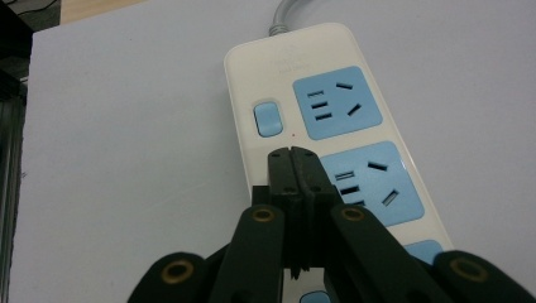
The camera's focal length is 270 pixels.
The camera is separated from the power strip at (310, 105) by 0.128 meters.
To grasp the blue switch at (267, 111), the gripper must open about 0.011 meters.
The camera's distance to the blue switch at (267, 111) comes out to 0.130 meters.
